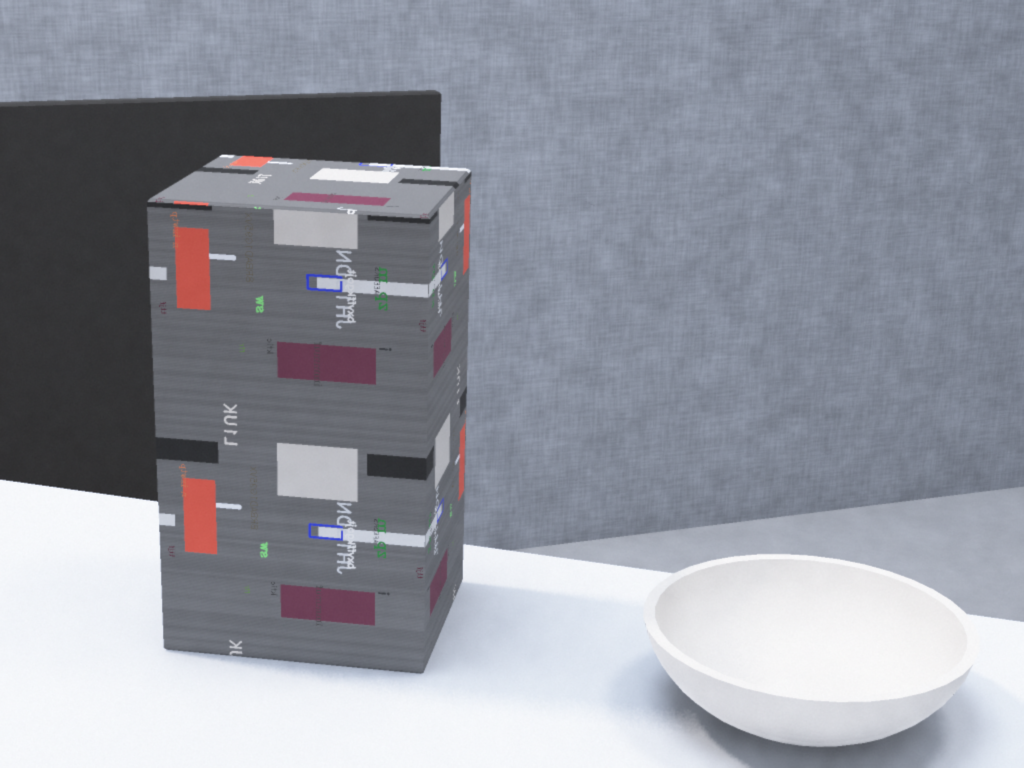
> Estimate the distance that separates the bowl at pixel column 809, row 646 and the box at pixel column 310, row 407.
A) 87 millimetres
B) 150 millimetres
B)
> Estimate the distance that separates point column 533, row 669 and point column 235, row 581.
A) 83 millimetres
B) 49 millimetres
A)
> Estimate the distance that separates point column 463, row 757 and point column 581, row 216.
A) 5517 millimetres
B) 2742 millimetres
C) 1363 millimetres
B)
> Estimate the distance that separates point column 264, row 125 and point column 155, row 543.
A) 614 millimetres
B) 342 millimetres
B)
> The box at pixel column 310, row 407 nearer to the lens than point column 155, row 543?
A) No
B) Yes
B)
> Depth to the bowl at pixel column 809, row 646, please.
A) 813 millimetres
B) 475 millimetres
B)
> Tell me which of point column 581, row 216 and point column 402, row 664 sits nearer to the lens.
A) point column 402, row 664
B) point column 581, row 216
A)
